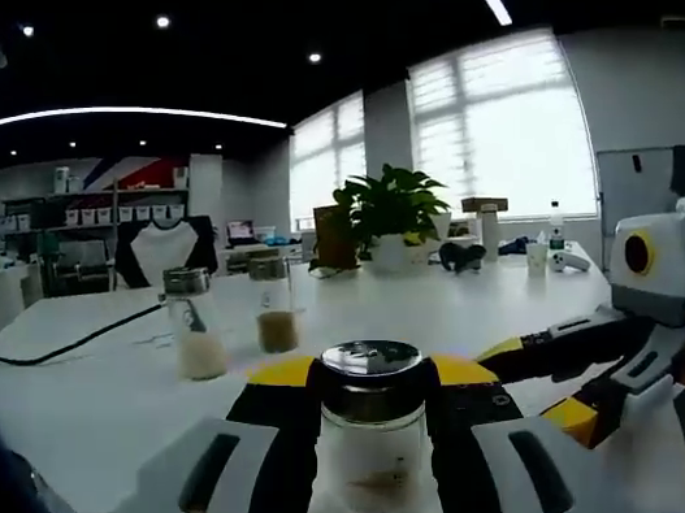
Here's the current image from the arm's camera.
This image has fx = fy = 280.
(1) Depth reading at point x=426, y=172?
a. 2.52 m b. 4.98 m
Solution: a
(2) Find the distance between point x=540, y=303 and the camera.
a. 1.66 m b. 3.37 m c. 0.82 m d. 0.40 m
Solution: d
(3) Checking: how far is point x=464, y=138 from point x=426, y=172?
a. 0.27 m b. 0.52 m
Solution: b
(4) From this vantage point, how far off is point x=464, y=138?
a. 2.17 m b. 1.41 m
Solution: a
